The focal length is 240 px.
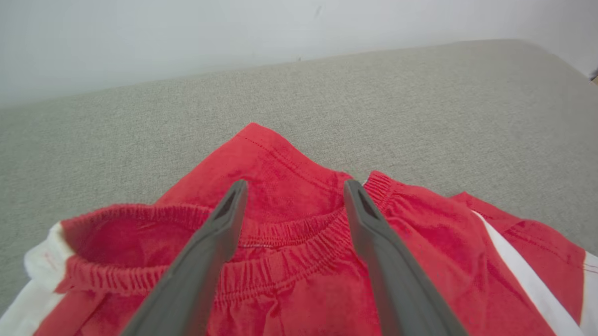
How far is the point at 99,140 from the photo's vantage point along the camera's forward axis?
0.683ft

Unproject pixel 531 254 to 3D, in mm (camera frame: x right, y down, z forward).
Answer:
(166, 62, 174)

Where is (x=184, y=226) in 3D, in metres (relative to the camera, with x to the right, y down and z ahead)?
(-0.067, 0.034, 0.141)

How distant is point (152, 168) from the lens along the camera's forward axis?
19.4 centimetres

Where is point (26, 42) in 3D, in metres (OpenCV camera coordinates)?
(-0.374, -0.171, 0.300)

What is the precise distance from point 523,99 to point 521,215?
18.6 cm

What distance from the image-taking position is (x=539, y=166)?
0.767 feet

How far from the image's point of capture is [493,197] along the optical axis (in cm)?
20.8

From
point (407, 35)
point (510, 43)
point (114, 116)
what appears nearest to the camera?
point (114, 116)

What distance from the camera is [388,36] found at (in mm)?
494

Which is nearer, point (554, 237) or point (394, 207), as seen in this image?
point (394, 207)

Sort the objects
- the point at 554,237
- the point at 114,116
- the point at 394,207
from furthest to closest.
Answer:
the point at 114,116, the point at 554,237, the point at 394,207

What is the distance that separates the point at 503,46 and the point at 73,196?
23.64 inches

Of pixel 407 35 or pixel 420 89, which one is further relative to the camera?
pixel 407 35

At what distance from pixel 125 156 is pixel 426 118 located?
0.287m

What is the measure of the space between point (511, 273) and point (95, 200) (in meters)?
0.290

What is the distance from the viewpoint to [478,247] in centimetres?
14.4

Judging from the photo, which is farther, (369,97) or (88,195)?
(369,97)

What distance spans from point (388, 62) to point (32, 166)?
39.7cm

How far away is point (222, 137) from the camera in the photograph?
219mm

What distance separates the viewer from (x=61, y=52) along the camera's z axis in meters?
0.325

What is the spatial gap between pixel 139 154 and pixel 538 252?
12.47 inches

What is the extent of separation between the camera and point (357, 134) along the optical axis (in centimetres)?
23.3
